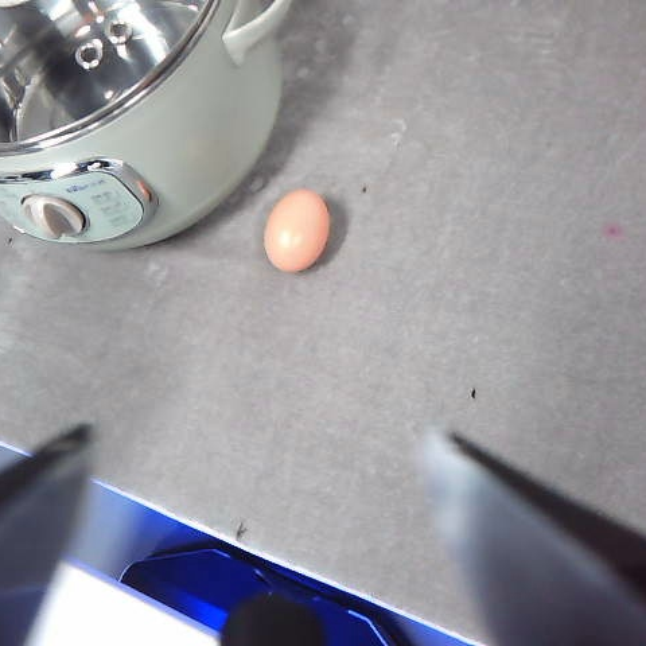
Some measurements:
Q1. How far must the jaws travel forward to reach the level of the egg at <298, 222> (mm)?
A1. Approximately 276 mm.

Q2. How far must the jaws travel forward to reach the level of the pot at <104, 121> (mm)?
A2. Approximately 243 mm.

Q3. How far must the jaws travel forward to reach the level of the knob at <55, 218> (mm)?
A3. Approximately 267 mm.

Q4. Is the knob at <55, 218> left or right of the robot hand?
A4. Going by the photo, left.

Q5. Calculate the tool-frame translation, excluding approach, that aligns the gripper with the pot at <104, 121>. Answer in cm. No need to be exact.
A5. Shift 9 cm left and 5 cm up.

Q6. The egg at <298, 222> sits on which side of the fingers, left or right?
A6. Right, I think.

